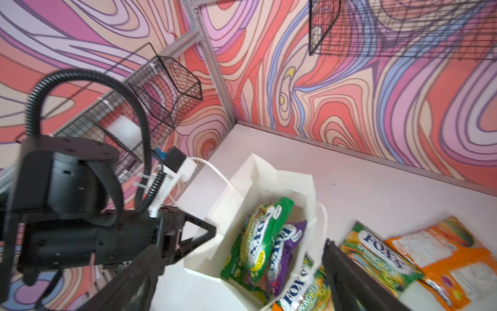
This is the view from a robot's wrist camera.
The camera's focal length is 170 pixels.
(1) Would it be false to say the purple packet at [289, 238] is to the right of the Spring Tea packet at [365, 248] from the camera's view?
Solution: yes
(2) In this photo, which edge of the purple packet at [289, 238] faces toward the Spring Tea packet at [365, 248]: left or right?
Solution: right
